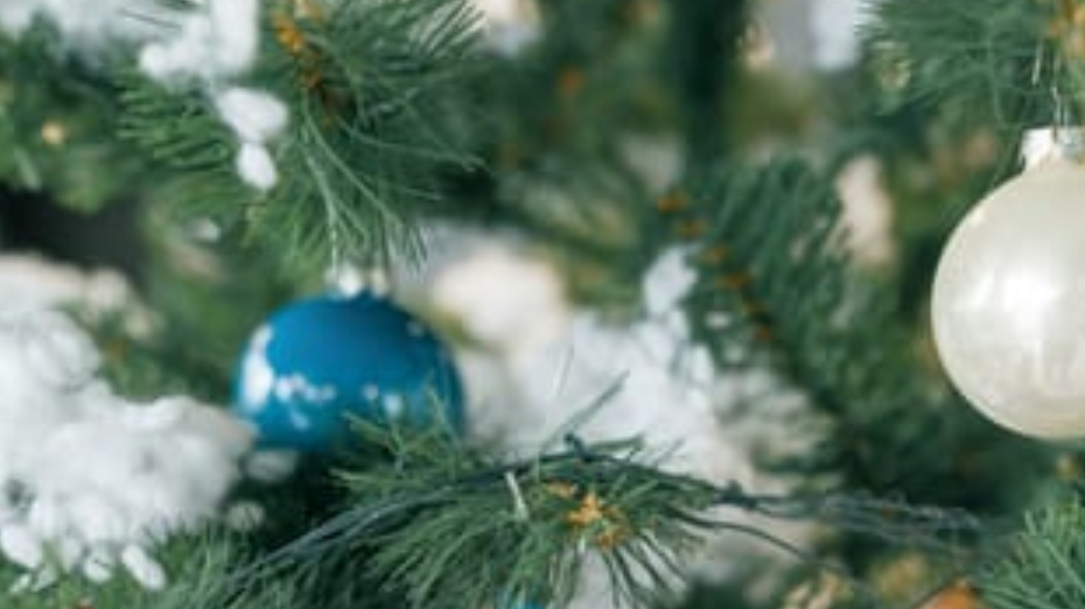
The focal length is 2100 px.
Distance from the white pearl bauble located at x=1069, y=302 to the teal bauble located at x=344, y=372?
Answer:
199 mm
